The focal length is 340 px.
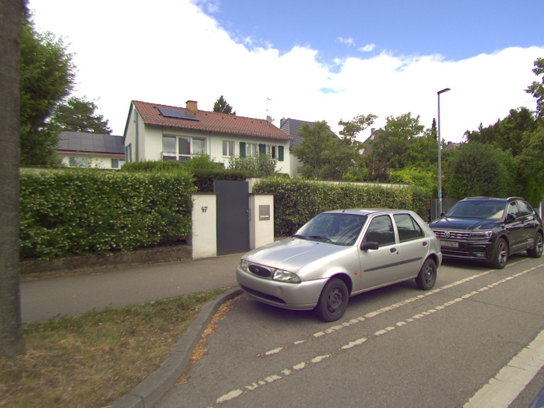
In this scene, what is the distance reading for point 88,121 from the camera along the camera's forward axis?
60279mm

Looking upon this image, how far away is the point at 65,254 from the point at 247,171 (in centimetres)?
533

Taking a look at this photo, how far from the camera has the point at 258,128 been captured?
27.0m

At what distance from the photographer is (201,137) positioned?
2450 cm

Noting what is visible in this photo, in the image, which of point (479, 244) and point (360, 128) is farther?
point (360, 128)

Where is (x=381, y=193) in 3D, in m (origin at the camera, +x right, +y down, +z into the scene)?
(3.95, -0.38, 12.17)

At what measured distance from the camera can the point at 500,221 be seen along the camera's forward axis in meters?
7.73

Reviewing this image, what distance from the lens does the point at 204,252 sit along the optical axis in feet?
26.3

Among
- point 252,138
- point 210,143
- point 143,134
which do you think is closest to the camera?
point 143,134

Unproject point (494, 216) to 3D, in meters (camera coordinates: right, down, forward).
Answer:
(5.43, 0.30, 8.13)

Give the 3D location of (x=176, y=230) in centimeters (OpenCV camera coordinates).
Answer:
(-206, 55, 757)

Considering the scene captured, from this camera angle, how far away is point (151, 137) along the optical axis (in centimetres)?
2241

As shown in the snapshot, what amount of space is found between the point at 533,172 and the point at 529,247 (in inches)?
660

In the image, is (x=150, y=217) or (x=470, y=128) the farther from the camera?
(x=470, y=128)

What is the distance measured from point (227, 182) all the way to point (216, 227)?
1.14 meters

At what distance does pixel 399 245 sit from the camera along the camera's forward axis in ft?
17.1

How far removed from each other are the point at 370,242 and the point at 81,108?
9.16 metres

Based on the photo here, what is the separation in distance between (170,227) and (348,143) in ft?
29.6

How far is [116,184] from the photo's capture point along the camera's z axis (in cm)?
681

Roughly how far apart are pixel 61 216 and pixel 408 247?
5.91 meters

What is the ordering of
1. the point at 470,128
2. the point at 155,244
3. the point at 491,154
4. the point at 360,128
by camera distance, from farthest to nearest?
the point at 470,128, the point at 491,154, the point at 360,128, the point at 155,244

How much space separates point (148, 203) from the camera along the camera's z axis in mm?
7972
